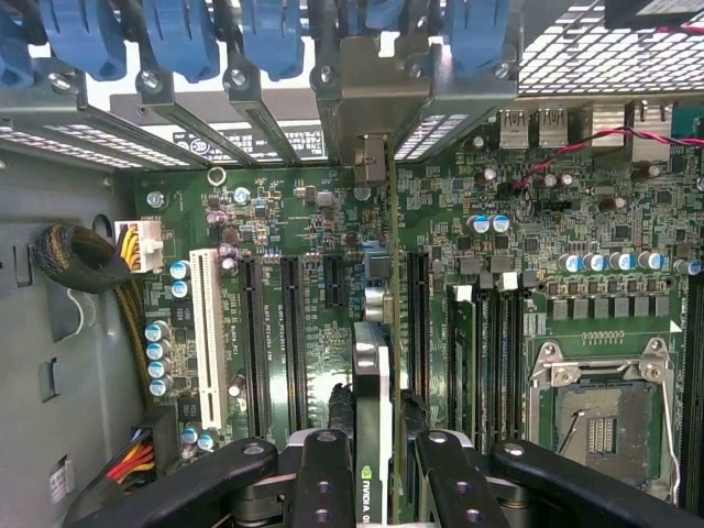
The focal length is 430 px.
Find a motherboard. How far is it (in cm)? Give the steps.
Location: (539, 297)
Endpoints: (166, 269), (686, 324)
Apparent span = sqrt((686 - 166)**2 + (324 - 269)**2) = 523 px
Actual span ~ 26.4 cm
Distance from the camera = focal length * actual span / apparent span = 430 * 26.4 / 523 = 21.7 cm
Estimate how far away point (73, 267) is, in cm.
14.9
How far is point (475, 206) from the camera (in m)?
0.212
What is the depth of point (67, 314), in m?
0.167
